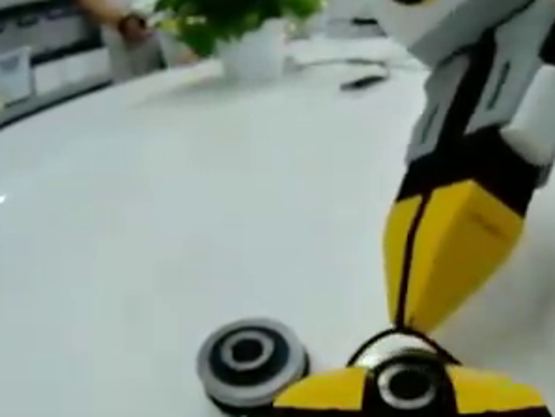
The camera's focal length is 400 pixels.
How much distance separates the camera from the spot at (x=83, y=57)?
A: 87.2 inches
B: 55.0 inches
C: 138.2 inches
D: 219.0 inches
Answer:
A: 87.2 inches
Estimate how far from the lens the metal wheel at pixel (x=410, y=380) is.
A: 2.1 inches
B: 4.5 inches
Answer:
B: 4.5 inches
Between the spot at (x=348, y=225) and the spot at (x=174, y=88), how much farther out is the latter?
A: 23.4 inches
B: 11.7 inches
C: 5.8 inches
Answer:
A: 23.4 inches
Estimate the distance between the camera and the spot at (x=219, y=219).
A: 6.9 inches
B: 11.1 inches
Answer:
B: 11.1 inches
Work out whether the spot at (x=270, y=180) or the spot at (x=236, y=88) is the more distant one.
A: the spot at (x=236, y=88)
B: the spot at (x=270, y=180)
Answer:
A: the spot at (x=236, y=88)
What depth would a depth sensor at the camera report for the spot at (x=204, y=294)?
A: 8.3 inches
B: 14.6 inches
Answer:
A: 8.3 inches
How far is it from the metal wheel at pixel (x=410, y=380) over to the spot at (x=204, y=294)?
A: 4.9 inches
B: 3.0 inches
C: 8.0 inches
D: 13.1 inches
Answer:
A: 4.9 inches
